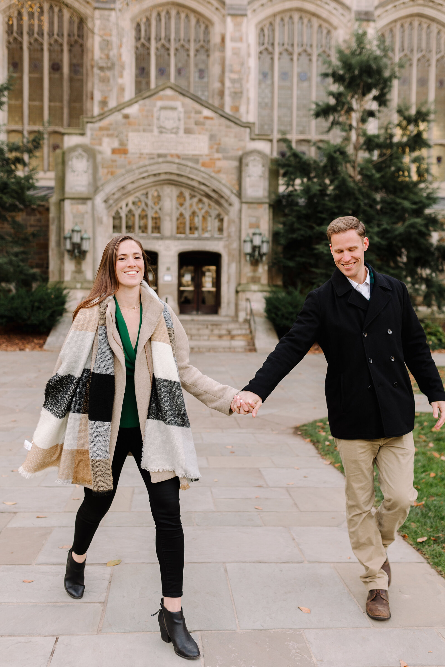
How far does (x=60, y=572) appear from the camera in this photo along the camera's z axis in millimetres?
3004

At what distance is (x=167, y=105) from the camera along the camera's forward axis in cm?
1756

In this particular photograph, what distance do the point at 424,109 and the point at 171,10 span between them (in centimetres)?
1127

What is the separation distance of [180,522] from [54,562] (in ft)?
3.93

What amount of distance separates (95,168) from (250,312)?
6.87 m

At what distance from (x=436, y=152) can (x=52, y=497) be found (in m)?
24.7

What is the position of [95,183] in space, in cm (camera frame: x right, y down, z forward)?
(-412, -487, 1755)

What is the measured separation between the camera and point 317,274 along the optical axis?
55.5 feet

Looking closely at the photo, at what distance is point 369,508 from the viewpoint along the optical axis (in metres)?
2.71

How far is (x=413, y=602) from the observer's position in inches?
109

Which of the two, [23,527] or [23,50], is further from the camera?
[23,50]

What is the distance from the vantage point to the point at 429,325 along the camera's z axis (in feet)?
55.8

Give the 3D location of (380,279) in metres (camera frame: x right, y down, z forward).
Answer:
(0.81, -0.28, 2.75)

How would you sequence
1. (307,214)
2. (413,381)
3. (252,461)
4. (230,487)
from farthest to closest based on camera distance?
(307,214), (413,381), (252,461), (230,487)

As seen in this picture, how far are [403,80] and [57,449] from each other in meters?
26.0

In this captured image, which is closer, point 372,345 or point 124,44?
point 372,345

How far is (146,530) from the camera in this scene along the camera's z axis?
360 centimetres

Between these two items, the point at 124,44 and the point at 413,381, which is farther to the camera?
the point at 124,44

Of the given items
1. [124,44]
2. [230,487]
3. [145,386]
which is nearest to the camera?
[145,386]

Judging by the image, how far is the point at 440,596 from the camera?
9.23 feet

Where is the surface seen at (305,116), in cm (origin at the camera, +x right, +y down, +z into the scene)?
(357, -931, 2311)

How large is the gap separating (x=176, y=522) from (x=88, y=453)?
1.68 ft

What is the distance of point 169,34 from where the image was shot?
22.9 m
